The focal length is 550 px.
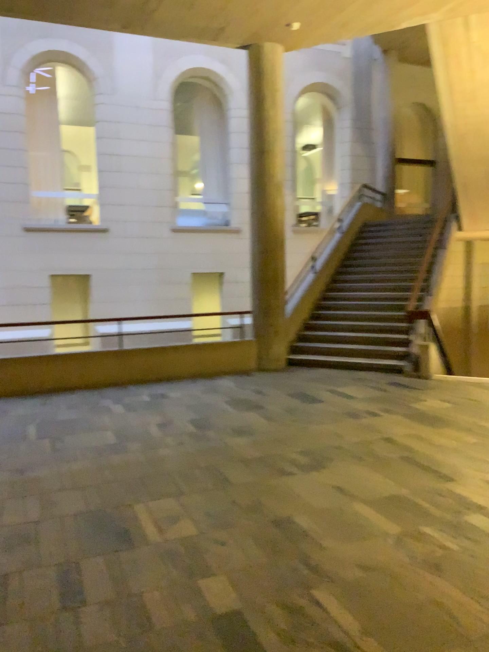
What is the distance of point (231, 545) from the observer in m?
3.06

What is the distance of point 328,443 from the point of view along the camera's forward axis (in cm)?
475

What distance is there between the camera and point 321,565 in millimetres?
2832

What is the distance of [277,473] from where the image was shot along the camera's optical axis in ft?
13.5

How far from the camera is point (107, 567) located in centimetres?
284

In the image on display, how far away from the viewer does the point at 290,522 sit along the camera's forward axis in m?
3.33

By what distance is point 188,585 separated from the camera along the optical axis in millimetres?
2670

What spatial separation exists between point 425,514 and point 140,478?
2013 millimetres

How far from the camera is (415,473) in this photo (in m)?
4.07

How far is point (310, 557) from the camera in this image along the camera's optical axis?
9.54 feet

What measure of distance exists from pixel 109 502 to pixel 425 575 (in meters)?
2.03

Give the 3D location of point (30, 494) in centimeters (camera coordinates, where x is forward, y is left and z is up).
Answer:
(380, 148, -122)

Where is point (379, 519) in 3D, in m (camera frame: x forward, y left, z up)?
(3.35, -0.84, -1.23)

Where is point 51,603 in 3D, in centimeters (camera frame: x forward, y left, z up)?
(255, 90, -133)
